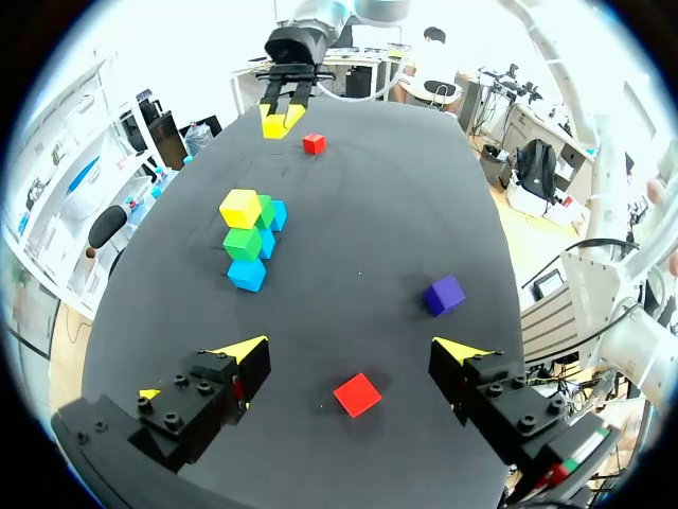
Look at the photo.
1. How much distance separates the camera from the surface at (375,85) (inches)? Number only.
71.2
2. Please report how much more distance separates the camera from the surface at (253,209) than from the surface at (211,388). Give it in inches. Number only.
6.3
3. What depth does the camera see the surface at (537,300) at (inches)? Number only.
40.2
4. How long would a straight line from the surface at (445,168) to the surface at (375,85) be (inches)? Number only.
85.7
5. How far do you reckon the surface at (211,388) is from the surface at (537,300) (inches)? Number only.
62.5
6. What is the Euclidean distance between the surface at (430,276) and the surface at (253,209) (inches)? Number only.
8.5
